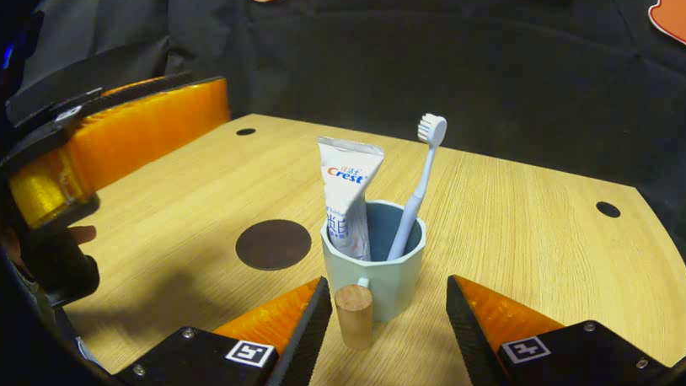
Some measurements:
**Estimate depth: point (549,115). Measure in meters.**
It's roughly 0.363 m from the lens.

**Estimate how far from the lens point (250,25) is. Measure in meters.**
Roughly 0.478 m.

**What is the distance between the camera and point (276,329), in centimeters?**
I'd say 9.8 cm.

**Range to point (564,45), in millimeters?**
Roughly 259 mm from the viewpoint.

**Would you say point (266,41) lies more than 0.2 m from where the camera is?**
Yes.

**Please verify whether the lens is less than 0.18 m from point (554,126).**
No.

